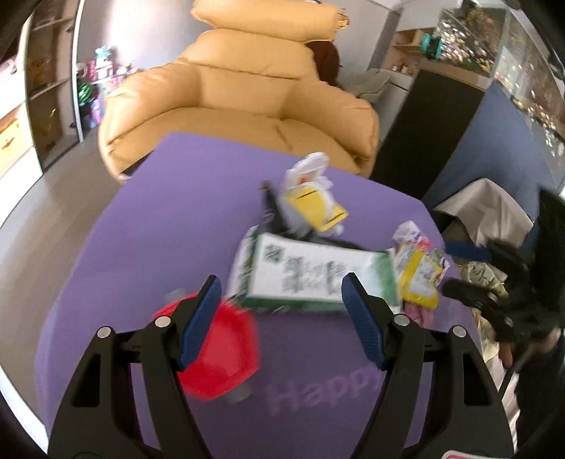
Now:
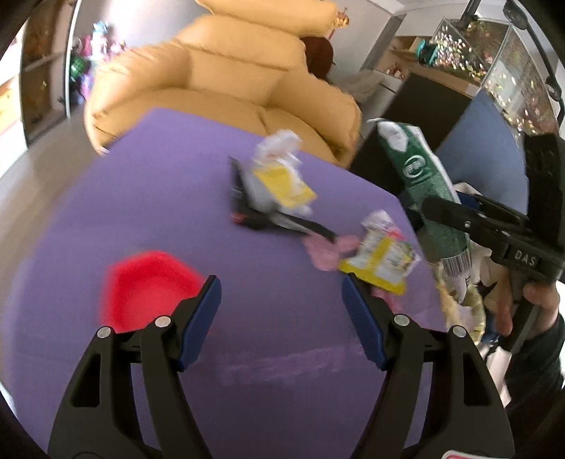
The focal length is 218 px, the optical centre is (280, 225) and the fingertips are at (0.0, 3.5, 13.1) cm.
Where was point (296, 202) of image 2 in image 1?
[331, 224]
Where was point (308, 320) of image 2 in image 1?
[349, 344]
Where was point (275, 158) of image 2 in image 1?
[308, 182]
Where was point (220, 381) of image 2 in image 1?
[269, 411]
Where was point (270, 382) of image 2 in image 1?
[315, 406]
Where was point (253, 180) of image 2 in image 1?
[287, 206]
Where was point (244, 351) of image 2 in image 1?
[291, 380]
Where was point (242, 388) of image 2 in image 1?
[290, 415]
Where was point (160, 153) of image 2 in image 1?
[183, 181]
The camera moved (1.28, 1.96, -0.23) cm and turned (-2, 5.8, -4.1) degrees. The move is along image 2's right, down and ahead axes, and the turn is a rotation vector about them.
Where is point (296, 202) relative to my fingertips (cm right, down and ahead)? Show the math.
Same point in image 1: (331, 224)
Lens distortion: too large to triangulate
Depth by eye: about 23.1 cm
Right of the camera = (x - centre x) * depth / focal length = (296 - 280) * 23.1 / 218 = 1.7 cm
Down from the camera = (y - centre y) * depth / focal length = (202 - 225) * 23.1 / 218 = -2.4 cm
From the fingertips = (right, down, depth) - fingertips = (1.7, -2.4, 23.1) - (0.0, 3.5, 13.1) = (1.7, -5.9, 10.0) cm
Is that point where the fingertips would close? no
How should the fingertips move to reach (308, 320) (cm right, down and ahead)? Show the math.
Same point in image 1: (349, 344)
Lens distortion: too large to triangulate
Depth by eye: about 17.9 cm
Right of the camera: about 2.5 cm
Down from the camera: about 8.4 cm
From the fingertips = (right, down, depth) - fingertips = (2.5, 8.4, 17.9) - (0.0, 3.5, 13.1) = (2.5, 4.9, 4.8) cm
Is that point where the fingertips would close? no
